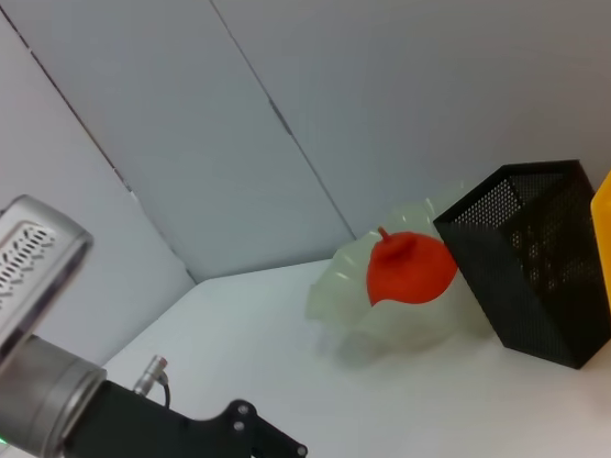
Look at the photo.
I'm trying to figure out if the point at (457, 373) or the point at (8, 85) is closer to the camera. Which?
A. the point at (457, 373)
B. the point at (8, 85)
A.
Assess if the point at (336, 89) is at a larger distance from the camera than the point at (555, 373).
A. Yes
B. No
A.
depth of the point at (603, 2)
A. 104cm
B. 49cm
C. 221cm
B.
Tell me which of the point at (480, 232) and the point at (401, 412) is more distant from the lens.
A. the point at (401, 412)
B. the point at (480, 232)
A.
